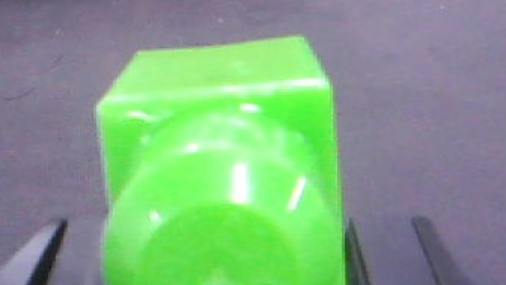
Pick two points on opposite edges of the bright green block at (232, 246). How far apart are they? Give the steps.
Real span: about 2.8 cm
Opposite edges: (103, 256), (344, 238)
Span in pixels = sqrt((344 - 103)^2 + (256 - 238)^2) = 242 px
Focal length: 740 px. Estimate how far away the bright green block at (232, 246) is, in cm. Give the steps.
Distance from the camera = focal length * real span / span in pixels = 740 * 2.8 / 242 = 8.6 cm
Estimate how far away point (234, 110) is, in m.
0.100
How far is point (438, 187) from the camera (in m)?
0.640
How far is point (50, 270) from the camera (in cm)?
10.0
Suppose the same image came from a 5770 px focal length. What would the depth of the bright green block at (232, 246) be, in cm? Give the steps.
Distance from the camera = focal length * real span / span in pixels = 5770 * 2.8 / 242 = 66.8 cm
